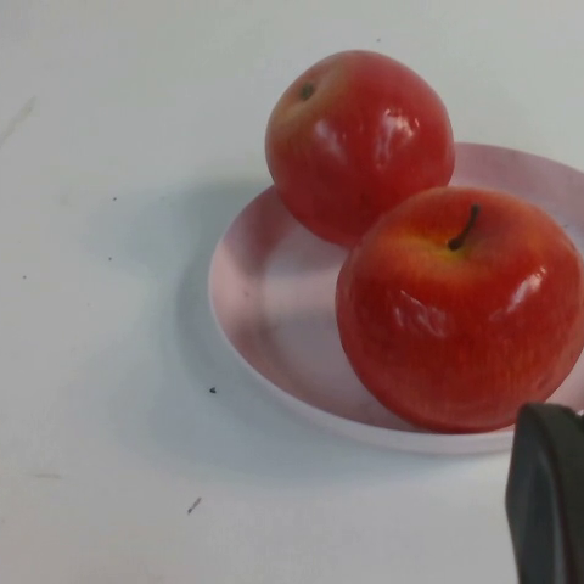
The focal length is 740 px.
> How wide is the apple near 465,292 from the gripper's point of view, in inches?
I'd say 3.3 in.
